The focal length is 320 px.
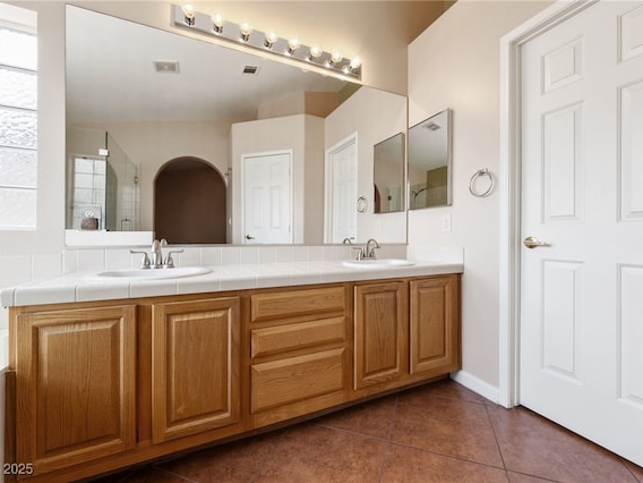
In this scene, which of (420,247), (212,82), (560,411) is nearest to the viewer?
(560,411)

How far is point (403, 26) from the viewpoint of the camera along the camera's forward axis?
2557mm

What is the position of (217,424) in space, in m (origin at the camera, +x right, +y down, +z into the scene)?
(-0.44, 0.79, 1.41)

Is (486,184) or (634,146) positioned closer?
(634,146)

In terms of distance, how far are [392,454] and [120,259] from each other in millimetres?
1633

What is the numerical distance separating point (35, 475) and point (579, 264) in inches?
93.2

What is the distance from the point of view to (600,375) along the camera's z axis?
1443mm

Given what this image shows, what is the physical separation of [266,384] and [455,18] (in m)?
2.51

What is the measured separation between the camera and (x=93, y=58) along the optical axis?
66.2 inches

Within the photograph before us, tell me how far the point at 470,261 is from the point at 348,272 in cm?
89

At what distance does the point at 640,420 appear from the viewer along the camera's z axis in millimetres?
1304

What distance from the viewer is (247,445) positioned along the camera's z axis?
1.55 m

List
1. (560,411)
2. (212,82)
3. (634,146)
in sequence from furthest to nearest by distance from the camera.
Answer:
(212,82) → (560,411) → (634,146)

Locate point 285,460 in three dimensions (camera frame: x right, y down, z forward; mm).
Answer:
(-155, 964, 1434)

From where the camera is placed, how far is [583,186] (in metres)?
1.51

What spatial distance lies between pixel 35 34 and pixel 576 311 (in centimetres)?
298

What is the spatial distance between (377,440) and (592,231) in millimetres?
1415

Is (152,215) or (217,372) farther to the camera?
(152,215)

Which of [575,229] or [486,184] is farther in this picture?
[486,184]

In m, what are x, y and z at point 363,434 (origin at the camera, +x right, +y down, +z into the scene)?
(0.21, 0.96, 1.61)

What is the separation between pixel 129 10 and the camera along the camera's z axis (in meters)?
1.73

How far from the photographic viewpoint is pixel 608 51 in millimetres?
1406

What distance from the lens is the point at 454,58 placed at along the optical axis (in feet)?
7.07
